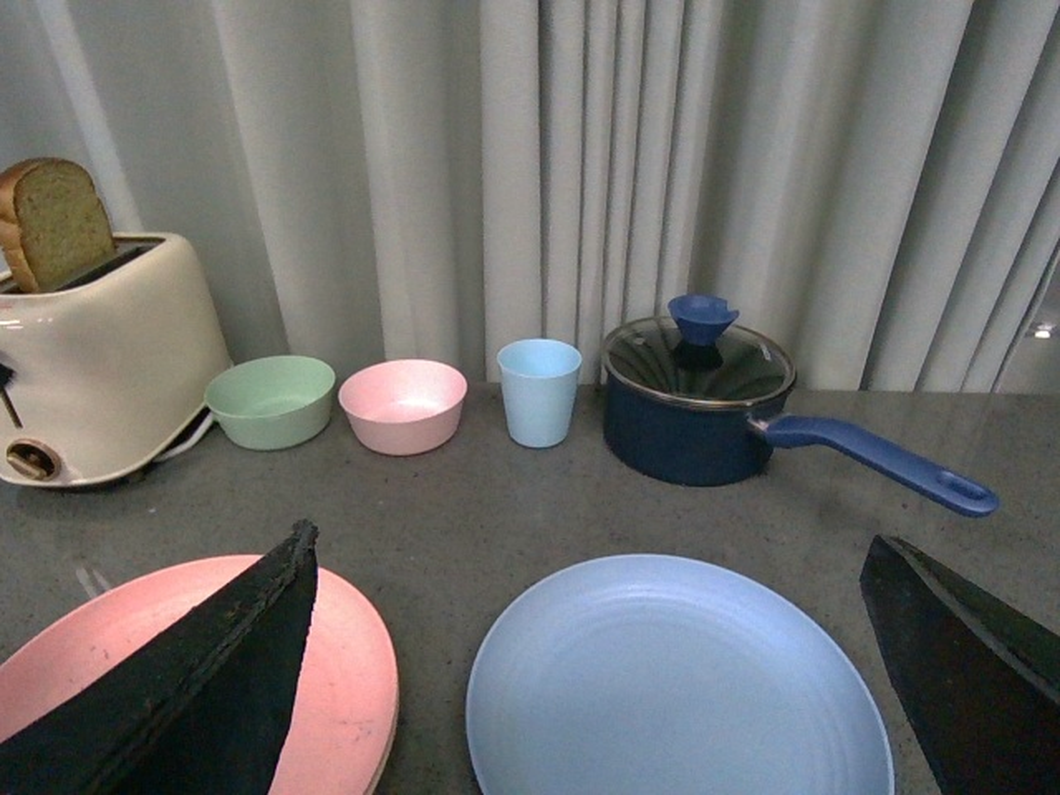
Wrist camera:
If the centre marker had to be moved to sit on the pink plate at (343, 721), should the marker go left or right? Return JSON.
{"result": "left"}
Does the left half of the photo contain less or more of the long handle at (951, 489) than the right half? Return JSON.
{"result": "less"}
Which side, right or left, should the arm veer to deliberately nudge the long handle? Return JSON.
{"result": "right"}
